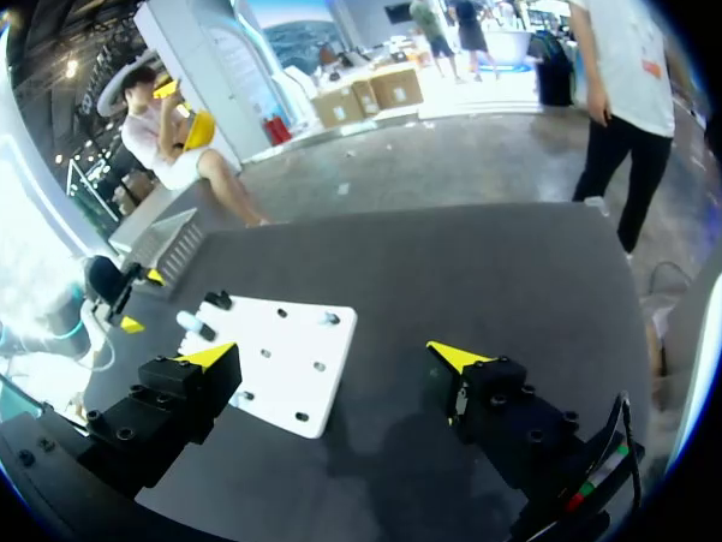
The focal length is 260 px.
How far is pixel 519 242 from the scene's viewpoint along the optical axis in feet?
0.93

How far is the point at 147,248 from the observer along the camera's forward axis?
63.9cm

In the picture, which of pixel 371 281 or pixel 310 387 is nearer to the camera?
pixel 310 387

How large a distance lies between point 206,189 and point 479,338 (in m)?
1.30

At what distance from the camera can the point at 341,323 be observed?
29.5cm

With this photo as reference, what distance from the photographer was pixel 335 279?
1.151 feet

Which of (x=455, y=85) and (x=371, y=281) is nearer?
(x=371, y=281)

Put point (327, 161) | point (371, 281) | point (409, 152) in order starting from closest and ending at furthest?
1. point (371, 281)
2. point (409, 152)
3. point (327, 161)

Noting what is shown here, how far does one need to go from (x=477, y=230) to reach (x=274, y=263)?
32.3cm

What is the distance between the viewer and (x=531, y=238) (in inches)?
10.97

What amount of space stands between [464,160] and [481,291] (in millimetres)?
1727

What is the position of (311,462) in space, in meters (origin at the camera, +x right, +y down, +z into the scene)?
(-0.046, 0.197, 0.203)

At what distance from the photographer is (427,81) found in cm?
271.3

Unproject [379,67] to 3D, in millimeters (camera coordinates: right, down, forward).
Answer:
(329, -2987, 2877)

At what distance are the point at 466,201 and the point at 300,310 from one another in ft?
4.46

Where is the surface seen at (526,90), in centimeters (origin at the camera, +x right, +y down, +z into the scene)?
(199.7, -204.3, 191.9)

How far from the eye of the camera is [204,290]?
1.429ft

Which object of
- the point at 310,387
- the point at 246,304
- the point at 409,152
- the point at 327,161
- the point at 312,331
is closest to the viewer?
the point at 310,387

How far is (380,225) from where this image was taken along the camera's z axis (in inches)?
15.40

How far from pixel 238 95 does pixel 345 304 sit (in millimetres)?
3540

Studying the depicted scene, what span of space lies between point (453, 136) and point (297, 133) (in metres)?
2.16

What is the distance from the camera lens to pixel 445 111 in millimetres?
2166

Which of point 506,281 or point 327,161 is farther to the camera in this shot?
point 327,161
